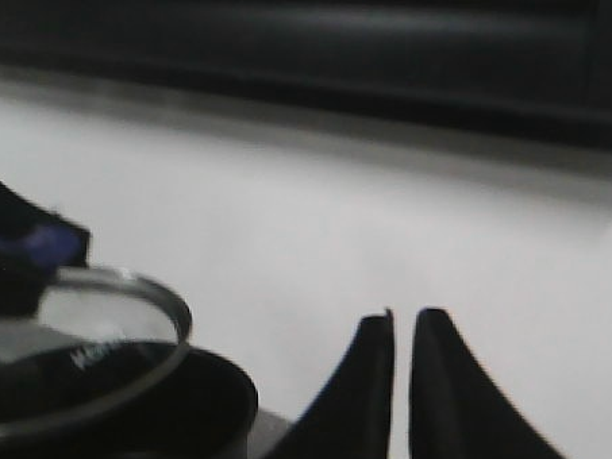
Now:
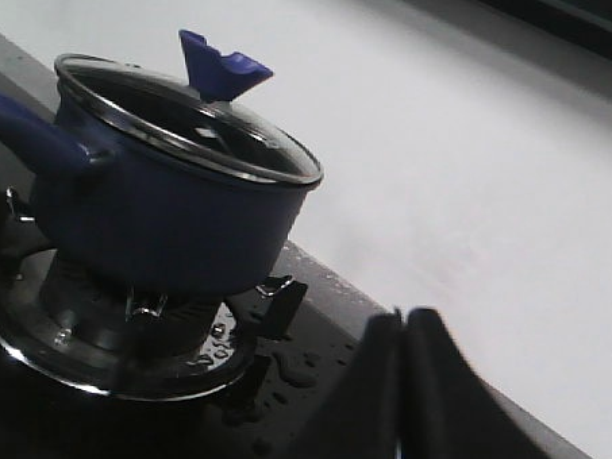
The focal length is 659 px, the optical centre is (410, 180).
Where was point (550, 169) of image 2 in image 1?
[526, 264]
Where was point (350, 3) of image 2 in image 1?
[269, 150]
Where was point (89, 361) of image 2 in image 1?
out of view
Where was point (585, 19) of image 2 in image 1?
[494, 106]
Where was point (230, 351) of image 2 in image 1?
out of view
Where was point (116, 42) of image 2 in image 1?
hidden
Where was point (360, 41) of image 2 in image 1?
[291, 186]
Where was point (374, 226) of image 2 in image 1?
hidden
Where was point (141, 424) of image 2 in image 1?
out of view
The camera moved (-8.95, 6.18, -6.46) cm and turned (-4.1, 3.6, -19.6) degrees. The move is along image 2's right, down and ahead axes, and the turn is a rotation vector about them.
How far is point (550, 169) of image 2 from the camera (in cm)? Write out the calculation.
Match in image 1: (526, 264)
Lens distortion: small
With the camera's turn undone = (526, 264) rotated by (4.1, -3.6, 19.6) degrees = (457, 243)
Parallax in x = 457 - 550 = -93 px
Pixels from centre = 457 - 410 = 47 px
Depth = (focal length × move right - pixels from centre × move ahead) / parallax = (659 × (-8.95) - 47 × (-6.46)) / (-93) = (-5898.05 - (-303.62)) / (-93) = -5594.43 / (-93) = 60.2 cm
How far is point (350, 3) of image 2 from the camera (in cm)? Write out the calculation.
Match in image 1: (269, 150)
Lens distortion: small
With the camera's turn undone = (269, 150) rotated by (4.1, -3.6, 19.6) degrees = (251, 49)
Parallax in x = 251 - 350 = -99 px
Pixels from centre = 251 - 410 = -159 px
Depth = (focal length × move right - pixels from centre × move ahead) / parallax = (659 × (-8.95) - (-159) × (-6.46)) / (-99) = (-5898.05 - 1027.14) / (-99) = -6925.19 / (-99) = 70.0 cm
